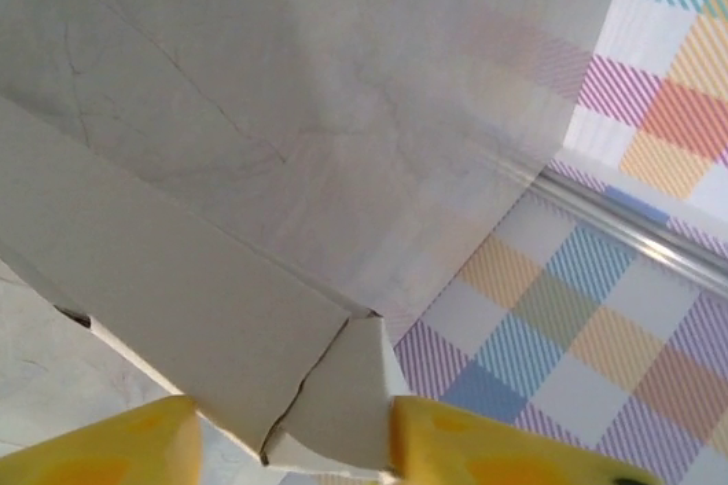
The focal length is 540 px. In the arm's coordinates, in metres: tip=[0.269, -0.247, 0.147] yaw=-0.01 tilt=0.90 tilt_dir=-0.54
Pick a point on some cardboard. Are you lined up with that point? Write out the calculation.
Cardboard: pixel (231, 329)
Spot straight below the gripper: (37, 190)
Error right in the picture ≈ 0.003 m
Error up in the picture ≈ 0.009 m (as if seen from straight overhead; perspective puts the point's pixel below the landing spot)
Picture right, in the arm's axes = (cos(yaw), sin(yaw)) = (cos(-0.01), sin(-0.01)) = (1.000, -0.010)
Picture up, in the arm's axes = (-sin(yaw), cos(yaw)) = (0.010, 1.000)
Move = error right · picture right + error up · picture up = 0.003 · (1.000, -0.010) + 0.009 · (0.010, 1.000) = (0.003, 0.009) m
Target = tip + move = (0.269, -0.247) + (0.003, 0.009) = (0.272, -0.238) m
Length of the move = √(0.003² + 0.009²) = 0.009 m
Lined up (within 0.02 m)? 0.009 < 0.02, so yes
